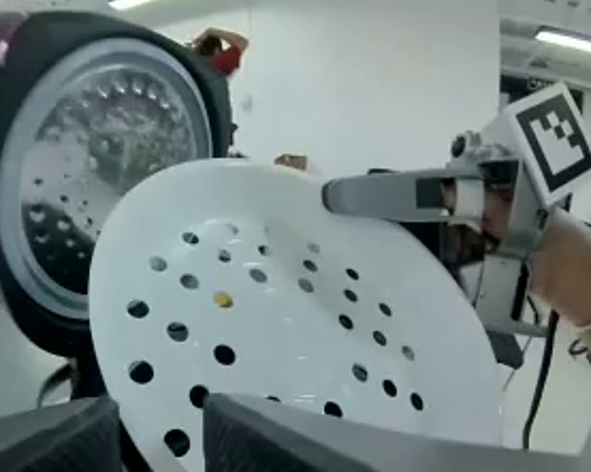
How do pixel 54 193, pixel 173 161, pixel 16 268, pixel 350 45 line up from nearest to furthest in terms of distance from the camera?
pixel 16 268, pixel 54 193, pixel 173 161, pixel 350 45

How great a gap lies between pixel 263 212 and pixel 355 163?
255.4 centimetres

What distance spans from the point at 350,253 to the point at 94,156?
0.613 feet

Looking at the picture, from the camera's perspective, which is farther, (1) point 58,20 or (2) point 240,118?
(2) point 240,118

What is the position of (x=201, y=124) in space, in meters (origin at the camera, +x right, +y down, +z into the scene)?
(-0.086, -0.111, 0.300)

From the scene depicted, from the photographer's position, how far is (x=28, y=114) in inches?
5.08

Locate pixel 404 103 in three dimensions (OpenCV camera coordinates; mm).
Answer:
(853, -963, 2467)

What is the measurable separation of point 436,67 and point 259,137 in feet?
4.91

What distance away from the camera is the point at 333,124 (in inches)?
103.37

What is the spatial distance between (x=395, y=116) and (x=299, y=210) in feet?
8.45

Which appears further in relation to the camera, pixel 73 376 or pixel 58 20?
pixel 73 376

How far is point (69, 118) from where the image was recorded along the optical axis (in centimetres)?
16.3

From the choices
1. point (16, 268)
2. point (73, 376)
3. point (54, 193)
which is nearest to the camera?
point (16, 268)

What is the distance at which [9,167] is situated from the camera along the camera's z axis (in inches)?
4.96

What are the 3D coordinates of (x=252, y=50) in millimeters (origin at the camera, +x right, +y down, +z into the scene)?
(-273, -1618, 2635)

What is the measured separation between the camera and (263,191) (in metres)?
0.20

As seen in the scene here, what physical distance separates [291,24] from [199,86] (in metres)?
2.76

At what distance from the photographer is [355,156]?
2.64 metres

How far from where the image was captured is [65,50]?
0.14 meters

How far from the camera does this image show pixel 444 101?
94.34 inches

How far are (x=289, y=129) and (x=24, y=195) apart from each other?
2718mm

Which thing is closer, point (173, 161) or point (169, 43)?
point (169, 43)

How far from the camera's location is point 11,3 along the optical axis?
187.9 centimetres
